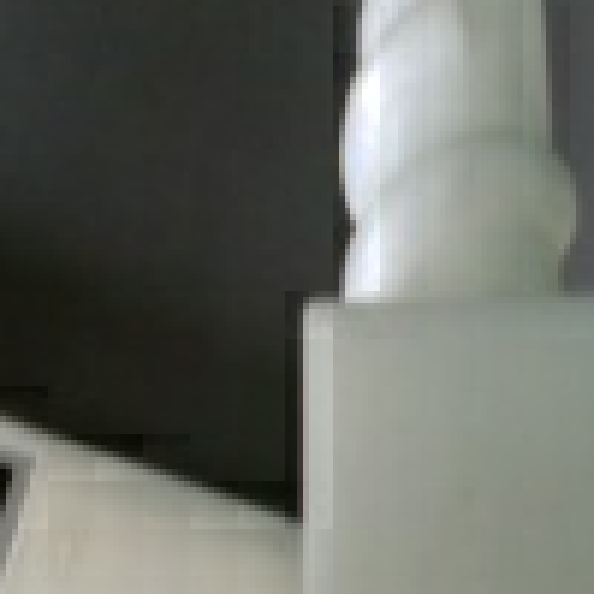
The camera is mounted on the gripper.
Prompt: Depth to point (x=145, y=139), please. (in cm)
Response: 15.5 cm

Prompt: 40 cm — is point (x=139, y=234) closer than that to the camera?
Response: Yep

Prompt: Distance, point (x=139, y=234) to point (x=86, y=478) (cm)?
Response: 2.4 cm

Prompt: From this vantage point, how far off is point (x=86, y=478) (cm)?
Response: 16.1 cm

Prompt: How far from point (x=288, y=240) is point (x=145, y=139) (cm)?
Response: 2.4 cm

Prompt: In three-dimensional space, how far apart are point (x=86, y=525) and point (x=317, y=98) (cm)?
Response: 5.3 cm

